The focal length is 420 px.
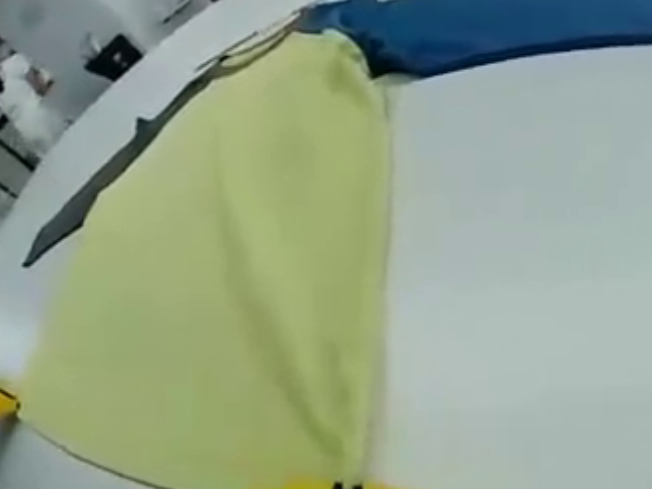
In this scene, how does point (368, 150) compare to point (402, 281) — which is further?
point (368, 150)

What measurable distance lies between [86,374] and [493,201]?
0.268 m

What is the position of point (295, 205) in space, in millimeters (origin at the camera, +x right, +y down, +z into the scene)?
(-15, -19, 208)

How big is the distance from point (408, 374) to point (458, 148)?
0.101 m

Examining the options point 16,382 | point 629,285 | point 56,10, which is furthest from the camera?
point 56,10

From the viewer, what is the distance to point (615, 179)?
0.121 meters

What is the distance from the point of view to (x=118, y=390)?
21.1cm

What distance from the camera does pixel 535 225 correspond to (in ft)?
0.428

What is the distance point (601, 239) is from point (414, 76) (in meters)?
0.151

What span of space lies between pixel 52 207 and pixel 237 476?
0.754 meters

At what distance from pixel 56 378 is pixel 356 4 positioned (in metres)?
0.412

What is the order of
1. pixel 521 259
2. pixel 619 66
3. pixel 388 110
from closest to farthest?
pixel 521 259
pixel 619 66
pixel 388 110

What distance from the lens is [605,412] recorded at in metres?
0.086

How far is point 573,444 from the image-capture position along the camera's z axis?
0.086 meters

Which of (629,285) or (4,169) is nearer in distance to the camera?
(629,285)

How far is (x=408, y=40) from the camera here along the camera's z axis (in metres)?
0.250

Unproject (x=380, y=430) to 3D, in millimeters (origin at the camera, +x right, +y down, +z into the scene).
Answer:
(17, 57, 119)

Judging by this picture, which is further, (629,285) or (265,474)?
(265,474)

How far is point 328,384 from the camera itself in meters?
0.138

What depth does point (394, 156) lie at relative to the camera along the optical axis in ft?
0.631

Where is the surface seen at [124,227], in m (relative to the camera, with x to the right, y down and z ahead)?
(-0.176, -0.018, 0.336)

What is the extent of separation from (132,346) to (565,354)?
0.224 metres

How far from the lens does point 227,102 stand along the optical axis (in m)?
0.361
